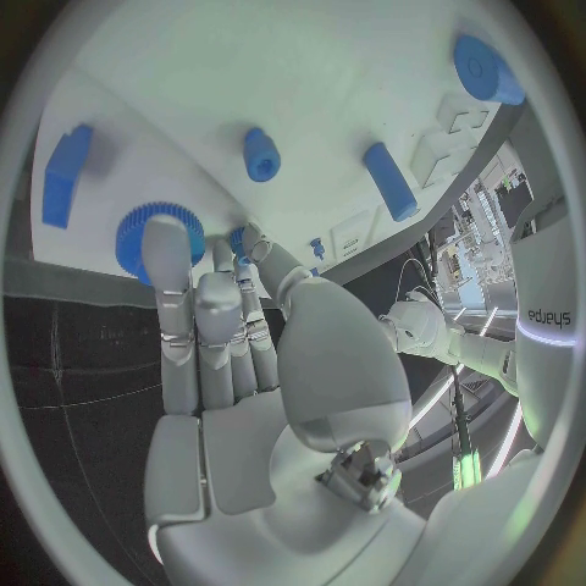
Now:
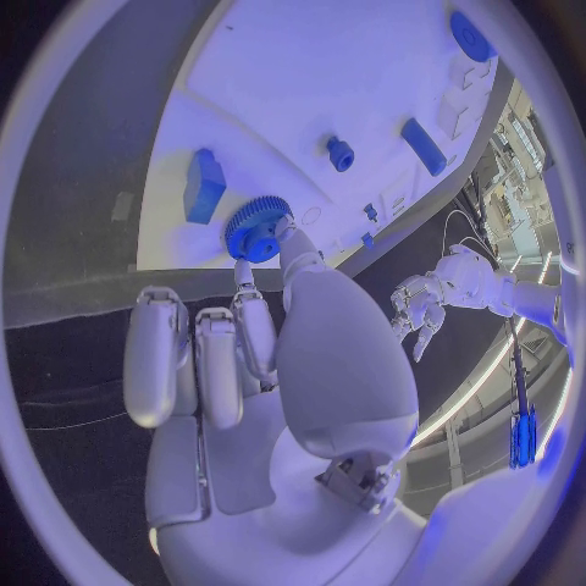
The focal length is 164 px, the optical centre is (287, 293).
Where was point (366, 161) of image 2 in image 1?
[306, 182]
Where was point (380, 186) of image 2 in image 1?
[330, 220]
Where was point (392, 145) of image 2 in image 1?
[347, 172]
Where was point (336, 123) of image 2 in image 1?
[260, 109]
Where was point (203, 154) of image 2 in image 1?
[77, 132]
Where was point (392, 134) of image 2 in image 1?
[349, 158]
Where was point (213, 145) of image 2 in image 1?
[94, 121]
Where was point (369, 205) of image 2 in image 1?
[316, 240]
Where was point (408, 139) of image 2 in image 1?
[371, 170]
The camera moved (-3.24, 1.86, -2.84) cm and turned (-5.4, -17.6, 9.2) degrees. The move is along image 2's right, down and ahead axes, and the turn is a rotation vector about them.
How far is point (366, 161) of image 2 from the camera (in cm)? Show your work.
Same point in image 1: (306, 182)
Lens distortion: too large to triangulate
Estimated depth ≈ 10.8 cm
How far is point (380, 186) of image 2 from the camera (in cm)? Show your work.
Same point in image 1: (330, 220)
Lens distortion: too large to triangulate
Estimated depth ≈ 16.8 cm
